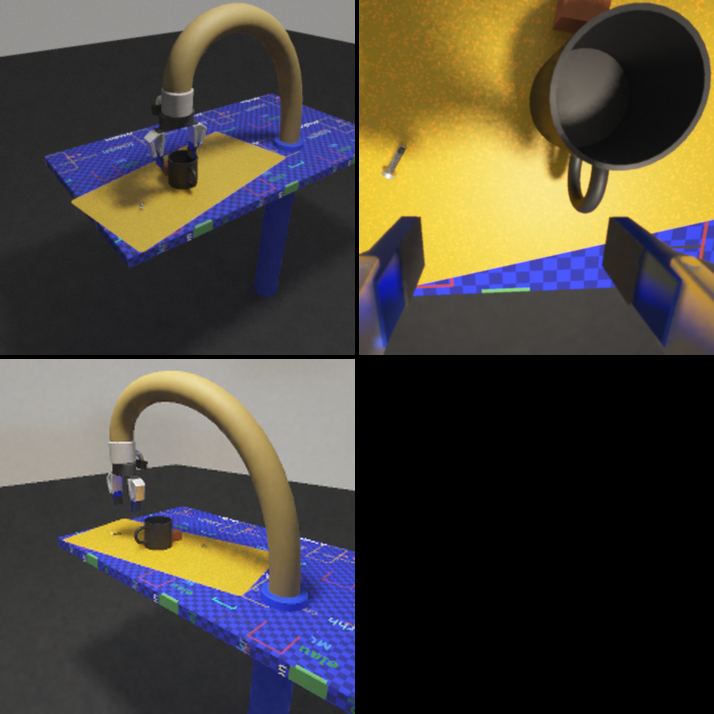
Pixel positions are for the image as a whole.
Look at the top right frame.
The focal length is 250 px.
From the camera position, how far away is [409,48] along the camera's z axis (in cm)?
17.4

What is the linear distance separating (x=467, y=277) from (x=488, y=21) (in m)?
0.22

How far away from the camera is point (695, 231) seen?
0.834 ft

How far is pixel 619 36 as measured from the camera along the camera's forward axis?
0.16 meters

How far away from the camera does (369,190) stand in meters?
0.19

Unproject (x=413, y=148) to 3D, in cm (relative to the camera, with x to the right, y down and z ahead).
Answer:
(-10.2, -2.4, 19.1)

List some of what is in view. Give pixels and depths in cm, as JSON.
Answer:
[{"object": "mug", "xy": [621, 94], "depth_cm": 20.6}, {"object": "bolt", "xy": [394, 162], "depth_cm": 18.4}]

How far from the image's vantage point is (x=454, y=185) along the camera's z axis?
0.20m

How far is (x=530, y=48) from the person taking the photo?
190 mm

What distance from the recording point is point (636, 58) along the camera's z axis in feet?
0.59

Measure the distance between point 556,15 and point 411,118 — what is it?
0.13 m

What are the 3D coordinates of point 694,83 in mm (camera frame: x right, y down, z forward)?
(78, -48, 145)

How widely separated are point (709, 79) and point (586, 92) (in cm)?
7.9

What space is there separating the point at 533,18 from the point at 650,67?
0.09 metres

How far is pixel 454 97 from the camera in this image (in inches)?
7.39
